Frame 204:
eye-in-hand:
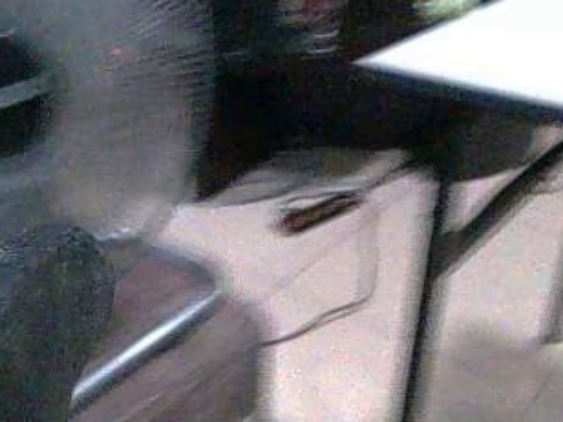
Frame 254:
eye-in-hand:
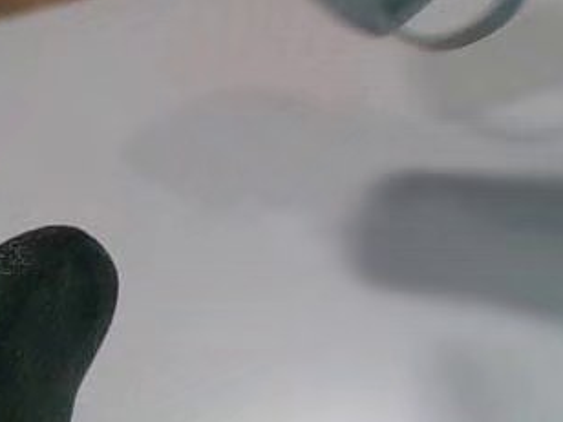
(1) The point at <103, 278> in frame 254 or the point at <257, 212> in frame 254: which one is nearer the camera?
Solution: Closer: the point at <103, 278> in frame 254
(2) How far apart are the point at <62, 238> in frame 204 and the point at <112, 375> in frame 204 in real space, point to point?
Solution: Around 62.3 cm, point to point.
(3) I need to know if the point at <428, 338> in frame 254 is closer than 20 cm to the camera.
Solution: no
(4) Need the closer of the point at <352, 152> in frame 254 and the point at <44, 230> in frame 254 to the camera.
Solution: The point at <44, 230> in frame 254.
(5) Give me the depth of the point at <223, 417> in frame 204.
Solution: About 75.1 cm.
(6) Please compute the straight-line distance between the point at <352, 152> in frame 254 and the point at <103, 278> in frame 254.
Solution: Approximately 27.2 cm.
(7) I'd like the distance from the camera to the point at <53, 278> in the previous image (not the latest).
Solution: I'd estimate 8.4 cm.
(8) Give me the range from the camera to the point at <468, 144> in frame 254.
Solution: Maybe 35.0 cm.
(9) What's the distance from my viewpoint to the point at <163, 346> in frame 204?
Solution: Looks like 71.8 cm.
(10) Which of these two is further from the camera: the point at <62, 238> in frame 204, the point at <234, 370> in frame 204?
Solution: The point at <234, 370> in frame 204 is the farther one.
